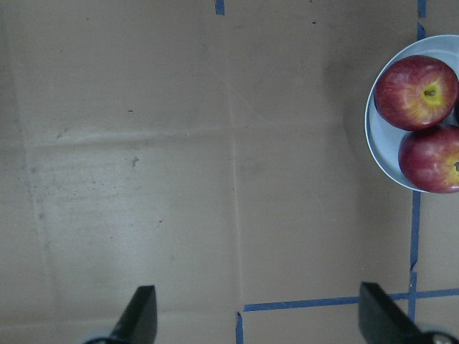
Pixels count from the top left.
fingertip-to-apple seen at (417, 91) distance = 28.3 centimetres
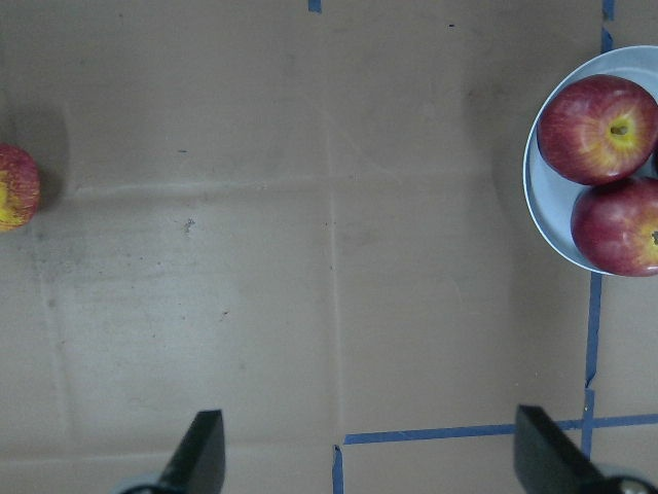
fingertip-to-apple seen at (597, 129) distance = 27.9 centimetres
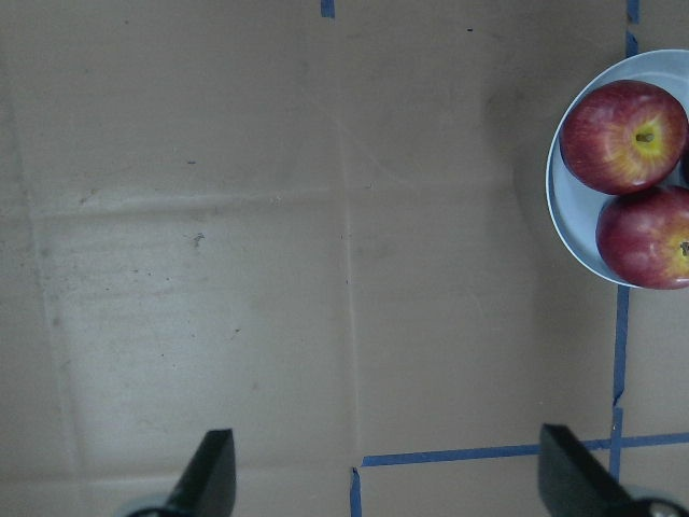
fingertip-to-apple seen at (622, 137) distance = 27.9 centimetres
